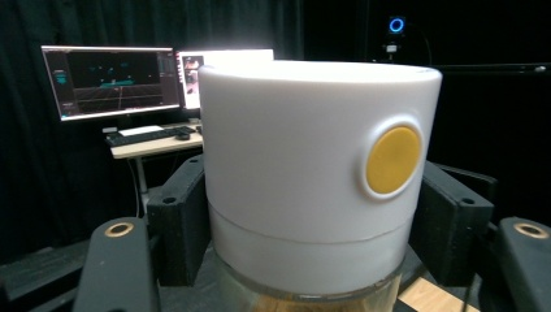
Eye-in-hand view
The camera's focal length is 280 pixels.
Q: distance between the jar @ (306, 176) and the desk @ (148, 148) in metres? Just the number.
1.42
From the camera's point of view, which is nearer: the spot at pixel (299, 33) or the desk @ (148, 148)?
desk @ (148, 148)
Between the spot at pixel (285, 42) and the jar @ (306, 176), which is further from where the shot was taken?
spot at pixel (285, 42)
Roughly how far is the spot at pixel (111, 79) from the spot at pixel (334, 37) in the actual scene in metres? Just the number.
1.26
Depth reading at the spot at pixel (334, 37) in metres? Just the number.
1.55
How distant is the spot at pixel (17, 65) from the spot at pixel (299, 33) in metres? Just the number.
1.68
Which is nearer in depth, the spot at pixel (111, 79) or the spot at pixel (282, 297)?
spot at pixel (282, 297)
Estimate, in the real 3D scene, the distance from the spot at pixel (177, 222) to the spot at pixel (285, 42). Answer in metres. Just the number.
2.19
